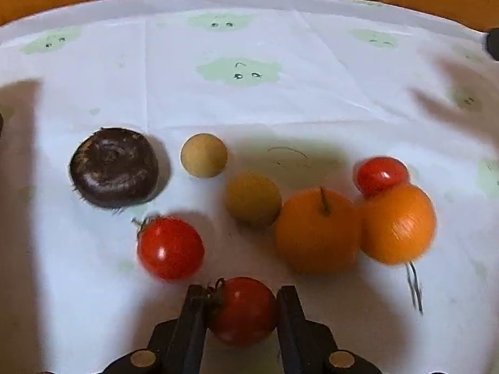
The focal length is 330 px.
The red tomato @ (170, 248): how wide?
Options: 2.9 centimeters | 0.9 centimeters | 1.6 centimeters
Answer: 2.9 centimeters
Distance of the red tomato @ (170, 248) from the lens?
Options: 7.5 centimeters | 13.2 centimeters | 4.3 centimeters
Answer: 13.2 centimeters
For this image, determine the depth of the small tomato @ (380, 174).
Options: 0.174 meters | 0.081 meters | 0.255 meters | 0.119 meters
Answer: 0.174 meters
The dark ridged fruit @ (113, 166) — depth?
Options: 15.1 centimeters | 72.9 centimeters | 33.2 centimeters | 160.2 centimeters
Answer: 15.1 centimeters
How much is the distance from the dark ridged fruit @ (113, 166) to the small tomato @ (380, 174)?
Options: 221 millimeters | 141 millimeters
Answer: 141 millimeters
